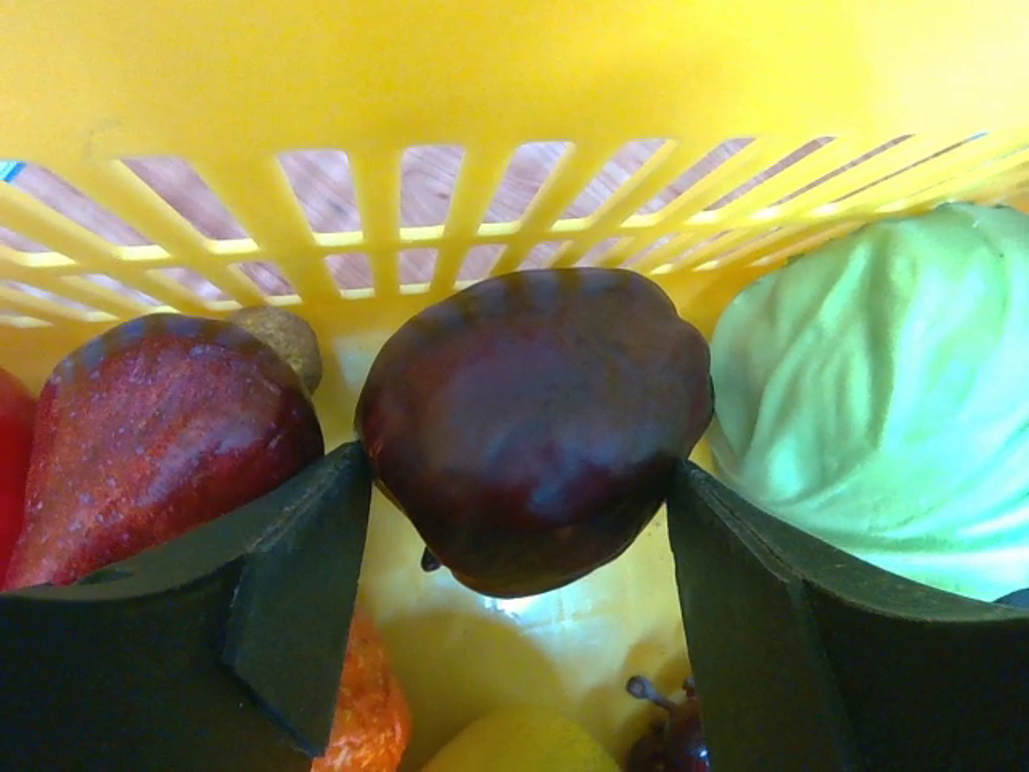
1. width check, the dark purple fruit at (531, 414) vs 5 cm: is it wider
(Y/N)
Y
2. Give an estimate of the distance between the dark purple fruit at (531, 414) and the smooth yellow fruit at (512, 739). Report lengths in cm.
8.9 cm
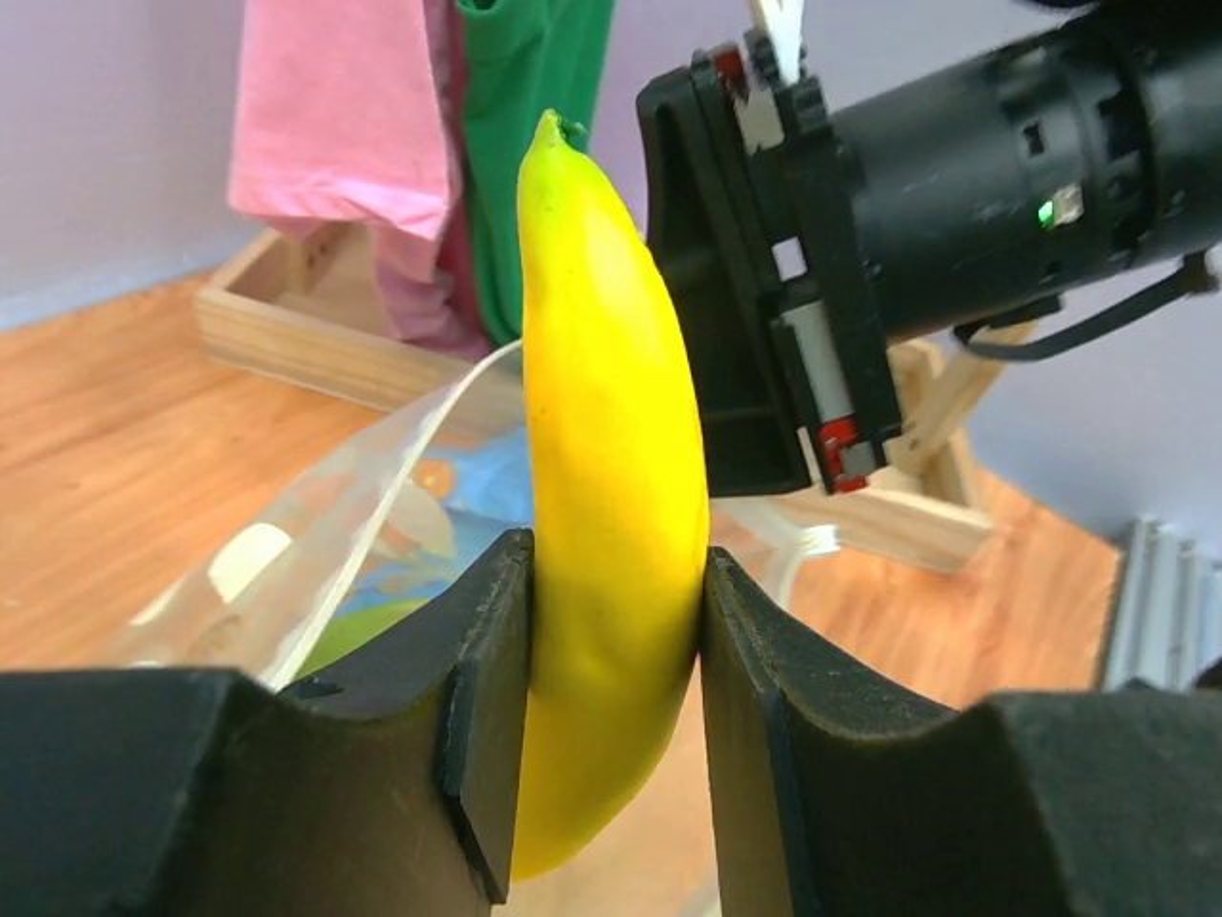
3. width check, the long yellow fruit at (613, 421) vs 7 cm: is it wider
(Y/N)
N
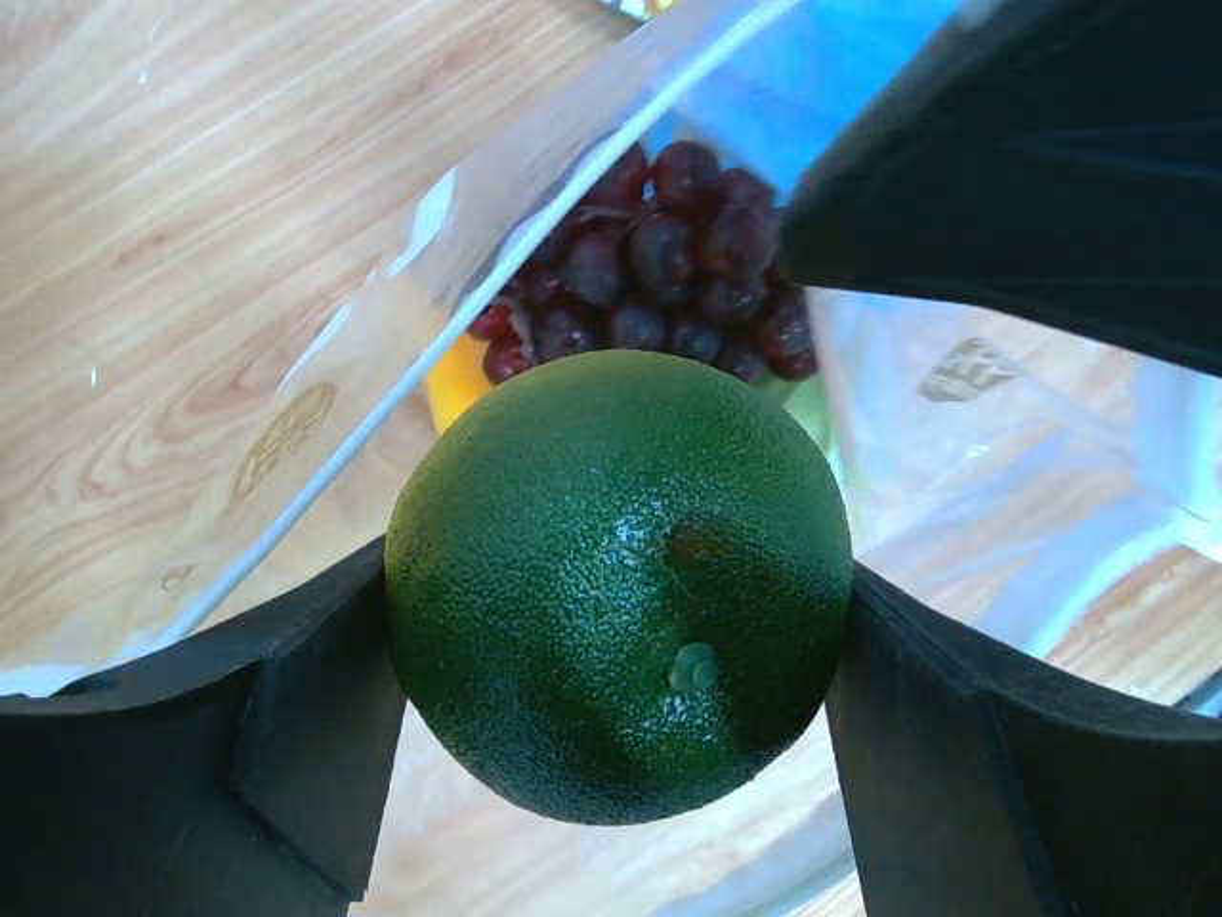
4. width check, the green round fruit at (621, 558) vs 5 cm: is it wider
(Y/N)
Y
